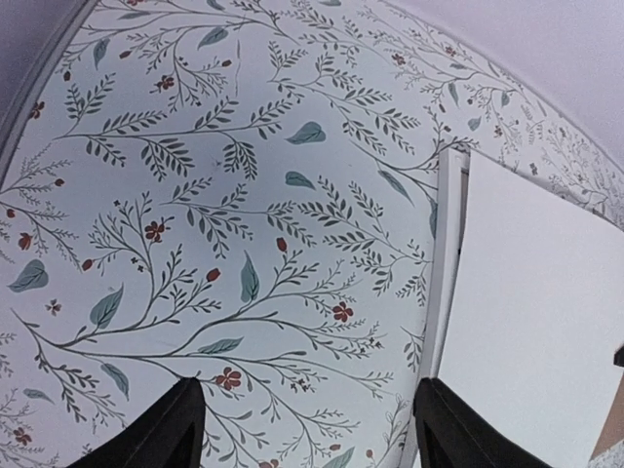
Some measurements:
estimated 3D distance, pixel (585, 318) to pixel (211, 321) ... 44 centimeters
sensor-to-pixel (585, 318) distance ... 31 centimeters
depth reading for pixel (40, 277) ... 17 centimeters
depth at pixel (122, 339) ... 18 centimeters
range to pixel (211, 321) ... 20 centimeters
depth at pixel (41, 262) ... 17 centimeters
